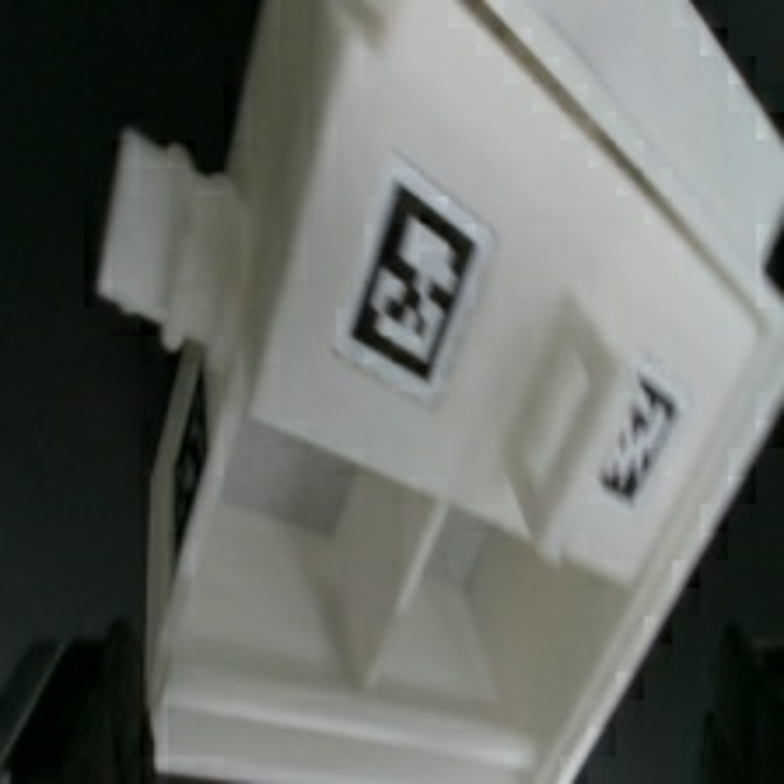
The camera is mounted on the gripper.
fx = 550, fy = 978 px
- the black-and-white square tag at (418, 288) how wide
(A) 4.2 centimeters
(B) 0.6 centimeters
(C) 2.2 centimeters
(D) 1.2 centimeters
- (C) 2.2 centimeters
